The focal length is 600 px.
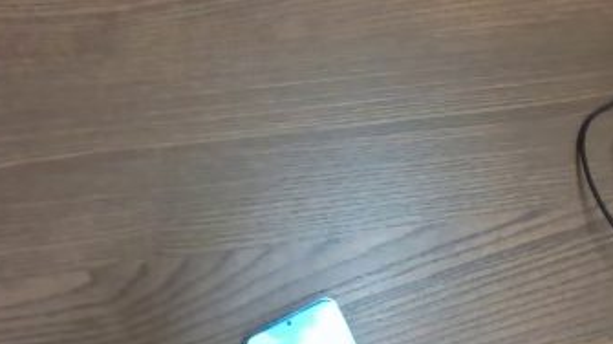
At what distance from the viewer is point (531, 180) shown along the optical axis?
1.677 feet

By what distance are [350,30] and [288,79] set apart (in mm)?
75

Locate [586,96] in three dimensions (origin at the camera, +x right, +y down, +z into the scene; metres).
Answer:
(0.267, -0.073, 0.538)

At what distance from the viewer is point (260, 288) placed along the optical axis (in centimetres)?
46.8

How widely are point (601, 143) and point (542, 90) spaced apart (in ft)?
0.245

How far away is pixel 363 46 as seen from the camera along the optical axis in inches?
20.89

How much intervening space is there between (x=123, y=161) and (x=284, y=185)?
4.93 inches

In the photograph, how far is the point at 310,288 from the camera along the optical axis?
18.55 inches

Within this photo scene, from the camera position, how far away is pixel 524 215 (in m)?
0.501

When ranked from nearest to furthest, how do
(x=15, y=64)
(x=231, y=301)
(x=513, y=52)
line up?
1. (x=231, y=301)
2. (x=15, y=64)
3. (x=513, y=52)

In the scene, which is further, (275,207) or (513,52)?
(513,52)

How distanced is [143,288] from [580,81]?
428 mm

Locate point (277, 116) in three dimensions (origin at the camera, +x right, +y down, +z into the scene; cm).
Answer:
(-2.3, -4.6, 50.6)

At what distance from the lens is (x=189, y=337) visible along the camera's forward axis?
0.455 m

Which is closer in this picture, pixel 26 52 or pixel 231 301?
pixel 231 301

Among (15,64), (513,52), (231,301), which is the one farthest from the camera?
(513,52)

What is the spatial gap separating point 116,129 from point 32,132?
0.198 feet

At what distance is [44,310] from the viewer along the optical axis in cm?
45.3

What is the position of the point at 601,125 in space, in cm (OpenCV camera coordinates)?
(27.9, -4.5, 53.2)

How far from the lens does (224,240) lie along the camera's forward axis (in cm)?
47.6

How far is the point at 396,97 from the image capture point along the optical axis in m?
0.520

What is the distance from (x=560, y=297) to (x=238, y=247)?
274 millimetres
